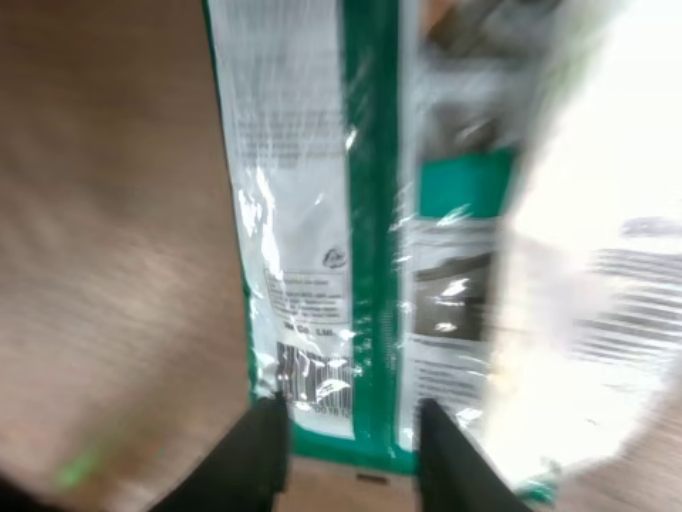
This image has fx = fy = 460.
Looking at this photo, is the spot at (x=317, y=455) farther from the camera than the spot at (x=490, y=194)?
yep
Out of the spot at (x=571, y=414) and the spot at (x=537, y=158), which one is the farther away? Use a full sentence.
Of the spot at (x=571, y=414) and the spot at (x=537, y=158), the camera is farther from the spot at (x=571, y=414).
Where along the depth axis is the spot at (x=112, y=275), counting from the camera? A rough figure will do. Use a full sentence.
The camera sees the spot at (x=112, y=275) at a depth of 24 cm.
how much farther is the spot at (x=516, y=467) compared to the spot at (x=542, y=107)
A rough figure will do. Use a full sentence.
The additional distance from the camera to the spot at (x=516, y=467), beyond the spot at (x=542, y=107), is 5 cm.
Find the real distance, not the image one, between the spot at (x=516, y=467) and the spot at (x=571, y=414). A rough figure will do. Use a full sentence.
As the crow flies, the spot at (x=516, y=467) to the spot at (x=571, y=414) is 3 cm.
